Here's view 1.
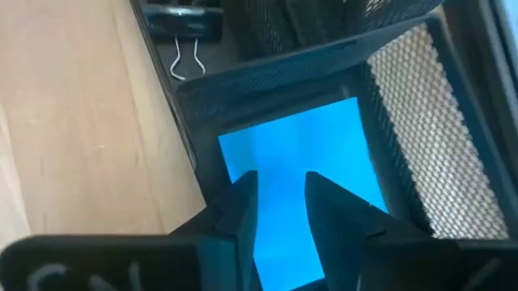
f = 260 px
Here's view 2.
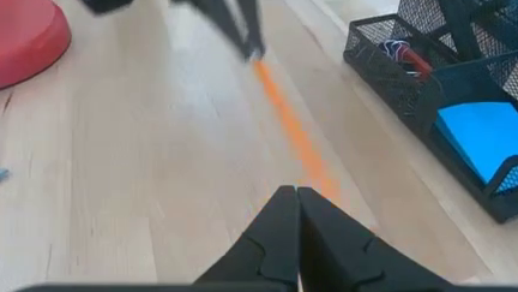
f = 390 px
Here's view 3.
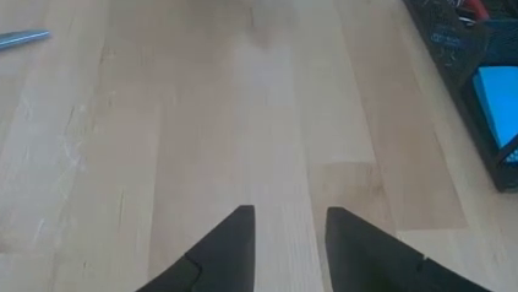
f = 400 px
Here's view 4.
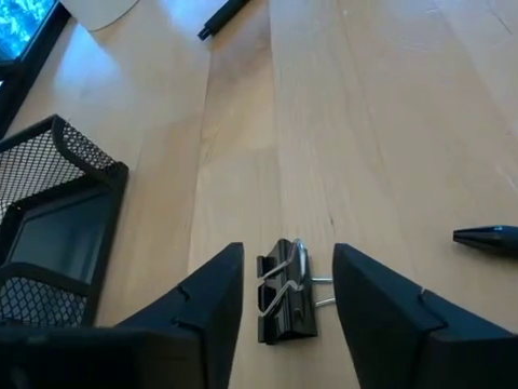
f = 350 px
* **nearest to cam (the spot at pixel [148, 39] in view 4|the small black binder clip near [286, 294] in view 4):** the small black binder clip near [286, 294] in view 4
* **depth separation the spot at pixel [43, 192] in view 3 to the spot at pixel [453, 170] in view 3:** 0.03 m
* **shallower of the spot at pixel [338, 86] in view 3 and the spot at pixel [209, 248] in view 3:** the spot at pixel [209, 248] in view 3
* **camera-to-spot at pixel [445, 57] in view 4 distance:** 0.16 m
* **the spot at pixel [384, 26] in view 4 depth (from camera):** 0.19 m
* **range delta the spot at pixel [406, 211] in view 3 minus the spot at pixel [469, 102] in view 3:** -0.05 m
